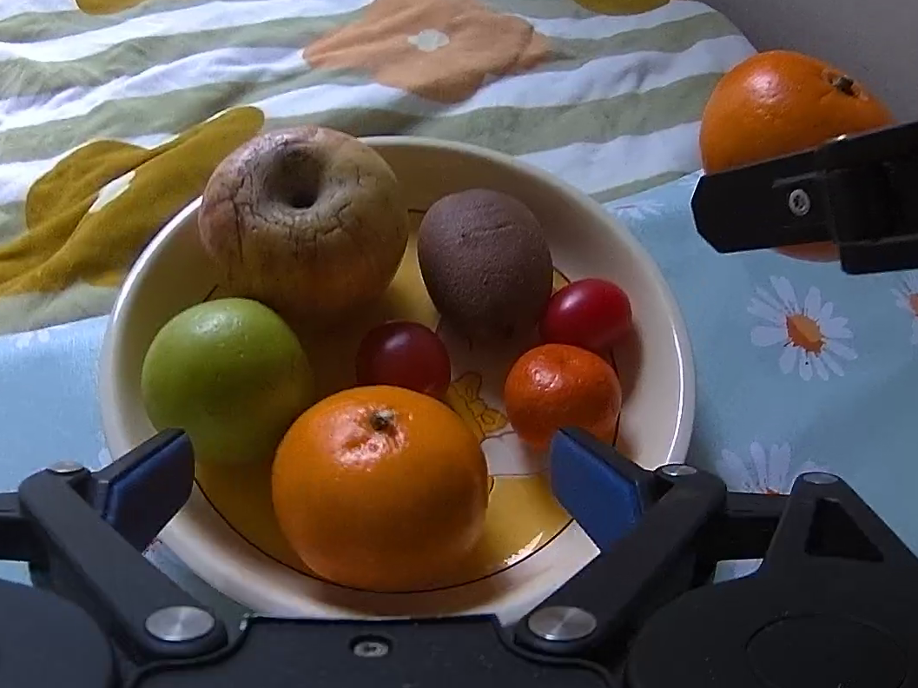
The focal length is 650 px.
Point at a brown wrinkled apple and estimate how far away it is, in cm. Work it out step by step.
Pixel: (301, 215)
Opposite edges: (210, 177), (398, 262)
Span in the image = √((398 - 210)² + (262 - 177)²) = 206 px
Actual span ≈ 7.0 cm
Depth = focal length × actual span / span in the image = 650 × 7.0 / 206 = 22.1 cm
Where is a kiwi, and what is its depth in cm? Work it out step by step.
Pixel: (485, 254)
Opposite edges: (423, 280), (548, 249)
Span in the image = √((548 - 423)² + (280 - 249)²) = 129 px
Actual span ≈ 4.7 cm
Depth = focal length × actual span / span in the image = 650 × 4.7 / 129 = 23.7 cm
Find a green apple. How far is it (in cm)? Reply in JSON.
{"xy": [224, 372], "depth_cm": 18.1}
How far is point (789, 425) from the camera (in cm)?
21.8
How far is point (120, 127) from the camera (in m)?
0.647
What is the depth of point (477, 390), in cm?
22.6
